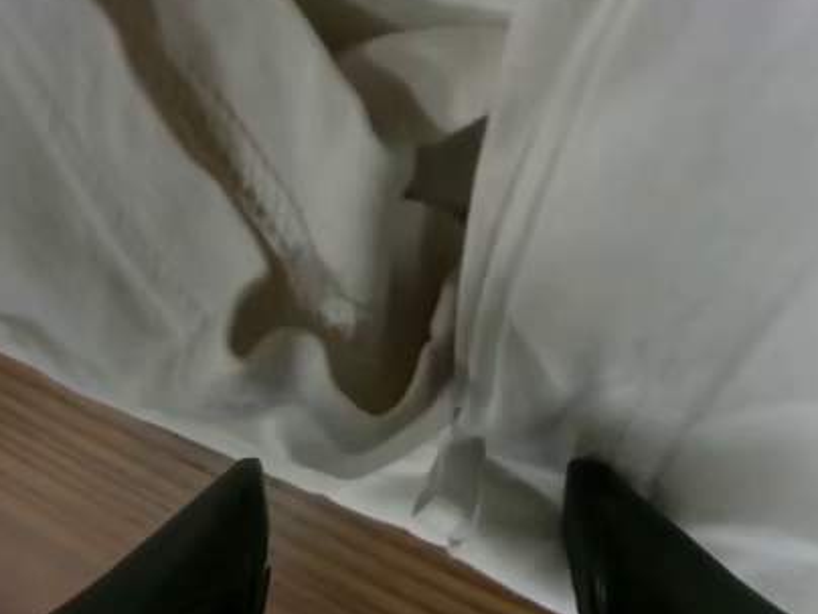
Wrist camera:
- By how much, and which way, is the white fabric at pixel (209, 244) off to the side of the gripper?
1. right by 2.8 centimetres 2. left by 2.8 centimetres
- 2
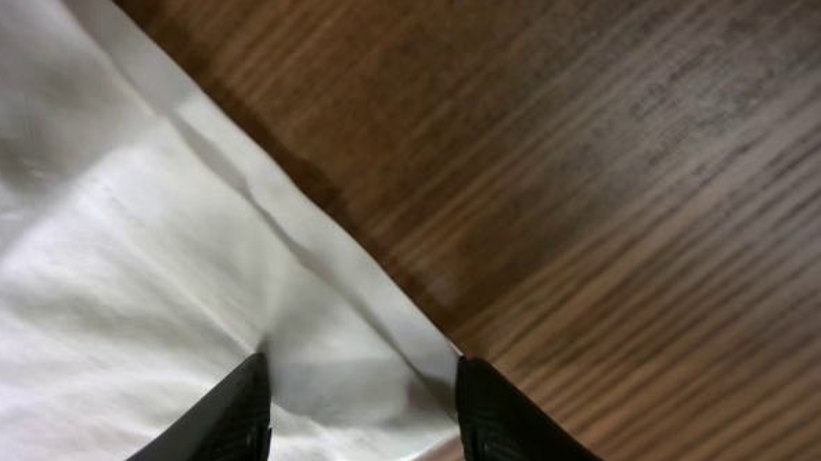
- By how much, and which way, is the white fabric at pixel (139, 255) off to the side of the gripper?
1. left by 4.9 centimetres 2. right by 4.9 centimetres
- 1
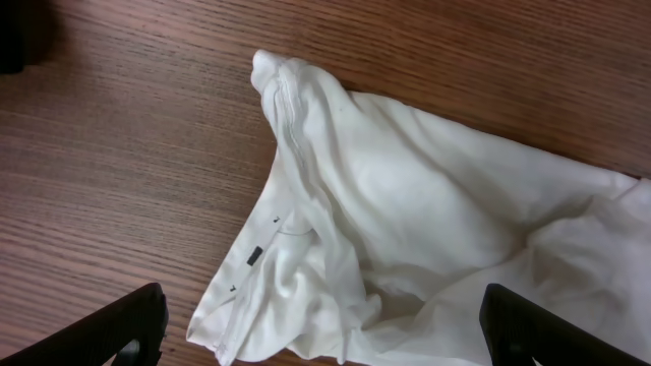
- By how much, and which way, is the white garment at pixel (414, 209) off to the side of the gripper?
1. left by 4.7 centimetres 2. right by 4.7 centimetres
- 2
